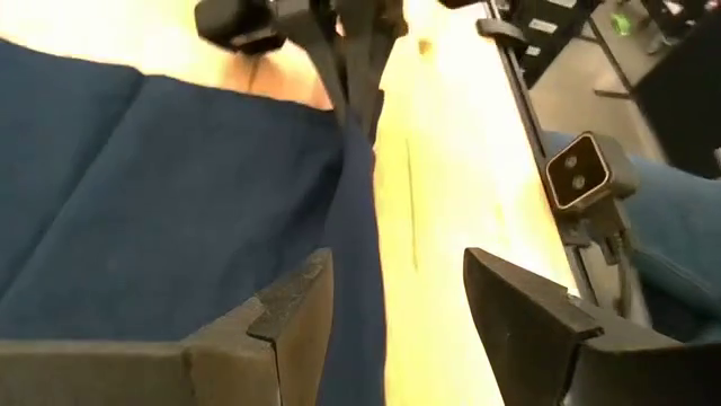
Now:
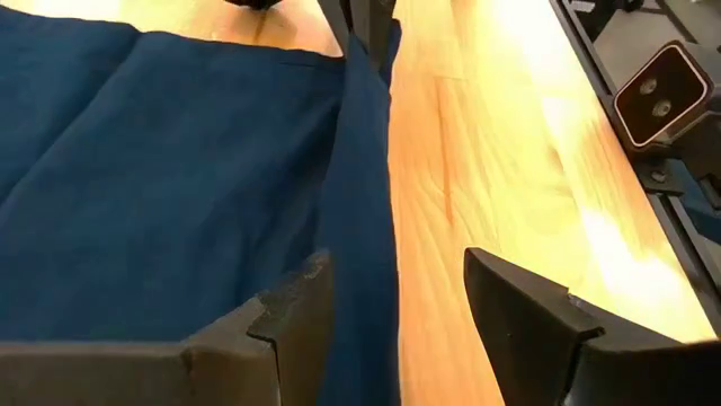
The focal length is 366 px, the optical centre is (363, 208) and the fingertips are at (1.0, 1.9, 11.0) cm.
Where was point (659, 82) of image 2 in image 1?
[578, 160]
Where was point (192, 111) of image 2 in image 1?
[197, 161]
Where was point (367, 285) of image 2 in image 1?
[360, 310]
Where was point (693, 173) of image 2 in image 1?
[595, 237]
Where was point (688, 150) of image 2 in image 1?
[595, 218]
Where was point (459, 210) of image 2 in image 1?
[423, 255]
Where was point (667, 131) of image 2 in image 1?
[581, 201]
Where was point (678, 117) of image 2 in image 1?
[589, 192]
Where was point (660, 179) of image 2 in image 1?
[575, 234]
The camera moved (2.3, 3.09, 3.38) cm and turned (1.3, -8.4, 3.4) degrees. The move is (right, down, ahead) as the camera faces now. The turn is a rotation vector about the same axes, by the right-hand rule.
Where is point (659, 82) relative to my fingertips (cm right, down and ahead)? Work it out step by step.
Same point in image 1: (578, 160)
Lens distortion: small
With the camera's turn undone = (578, 160) rotated by (-1.3, 8.4, -3.4) degrees = (653, 148)
Shift in y = 148 - 82 = 66 px
Pixels from centre = 148 - 208 = -60 px
Depth = (focal length * move down - pixels from centre * move ahead) / shift = (366 * 3.09 - (-60) * 3.38) / 66 = (1130.94 - (-202.8)) / 66 = 1333.74 / 66 = 20.2 cm
Right of the camera: about 16.6 cm
Down from the camera: about -7.0 cm
Offset = (right, down, depth) - fingertips = (16.6, -7.0, 20.2) - (1.0, 1.9, 11.0) = (15.6, -8.9, 9.2) cm
Between the fingers? no
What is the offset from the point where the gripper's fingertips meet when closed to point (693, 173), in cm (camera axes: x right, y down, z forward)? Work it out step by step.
Same point in image 1: (595, 237)
Lens distortion: small
With the camera's turn undone = (595, 237) rotated by (-1.3, 8.4, -3.4) degrees = (681, 232)
Shift in y = 232 - 173 = 59 px
Pixels from centre = 232 - 208 = 24 px
Depth = (focal length * move down - pixels from centre * move ahead) / shift = (366 * 3.09 - 24 * 3.38) / 59 = (1130.94 - 81.12) / 59 = 1049.82 / 59 = 17.8 cm
Right of the camera: about 16.3 cm
Down from the camera: about -1.7 cm
Offset = (right, down, depth) - fingertips = (16.3, -1.7, 17.8) - (1.0, 1.9, 11.0) = (15.3, -3.6, 6.8) cm
Between the fingers? no
